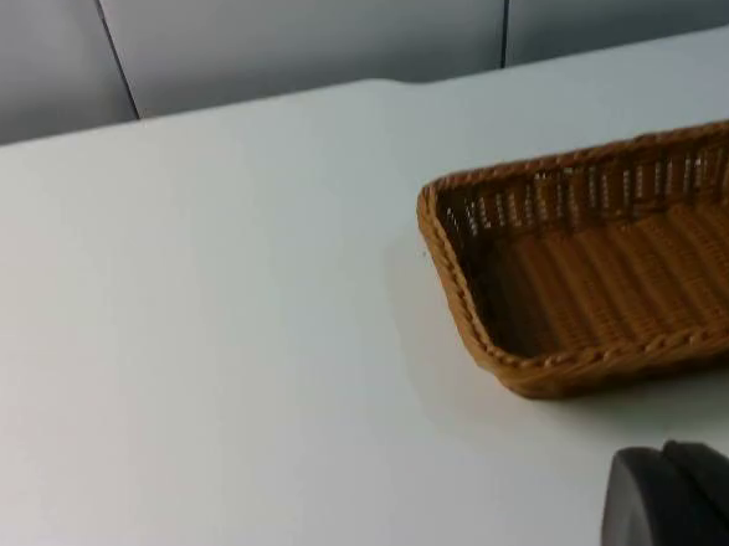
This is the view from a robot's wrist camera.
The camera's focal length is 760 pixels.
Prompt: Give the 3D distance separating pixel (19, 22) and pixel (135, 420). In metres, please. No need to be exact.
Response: I'd say 0.45 m.

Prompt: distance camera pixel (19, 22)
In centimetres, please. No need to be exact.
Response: Roughly 73 cm.

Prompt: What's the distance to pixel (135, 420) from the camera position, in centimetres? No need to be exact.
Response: The depth is 50 cm.

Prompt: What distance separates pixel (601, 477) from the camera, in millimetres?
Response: That's 441 mm.

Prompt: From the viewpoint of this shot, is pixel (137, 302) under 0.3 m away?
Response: No

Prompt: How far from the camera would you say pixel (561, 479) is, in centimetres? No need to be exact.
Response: That's 44 cm.

